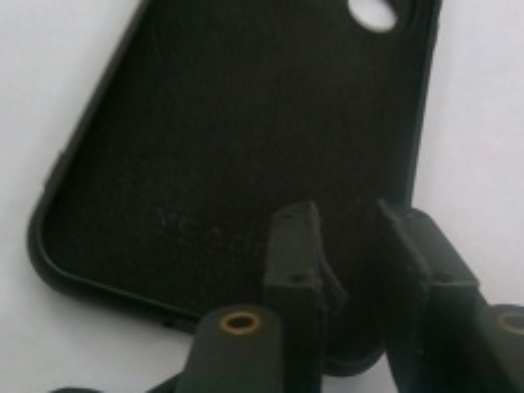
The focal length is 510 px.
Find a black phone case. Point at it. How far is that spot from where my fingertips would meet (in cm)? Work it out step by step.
Where the fingertips would meet: pixel (340, 248), depth ~ 11.2 cm
Black phone case: pixel (256, 113), depth ~ 13.2 cm
Ahead = object depth - fingertip depth = 13.2 - 11.2 = 2.0 cm
Right of the fingertips ~ -2.0 cm
Down from the fingertips ~ -3.5 cm
Total distance = sqrt(ahead**2 + right**2 + down**2) = sqrt(2.0**2 + (-2.0)**2 + (-3.5)**2) = 4.5 cm
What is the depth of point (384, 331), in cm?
9.5
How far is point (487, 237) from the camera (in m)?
0.146
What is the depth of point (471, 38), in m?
0.175
